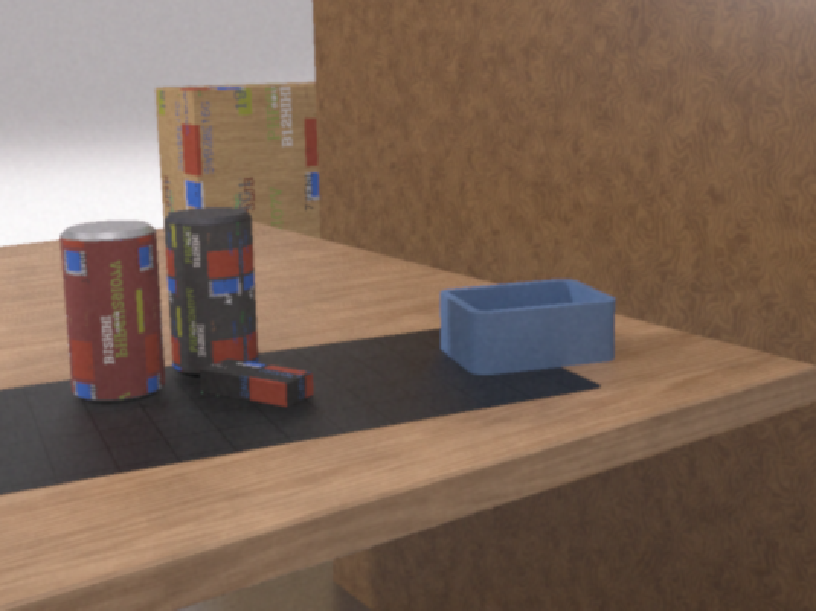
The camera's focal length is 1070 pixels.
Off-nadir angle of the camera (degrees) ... 77
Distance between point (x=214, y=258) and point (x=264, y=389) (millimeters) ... 111
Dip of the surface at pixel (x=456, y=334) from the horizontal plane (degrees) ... 90
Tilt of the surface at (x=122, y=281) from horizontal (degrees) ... 90
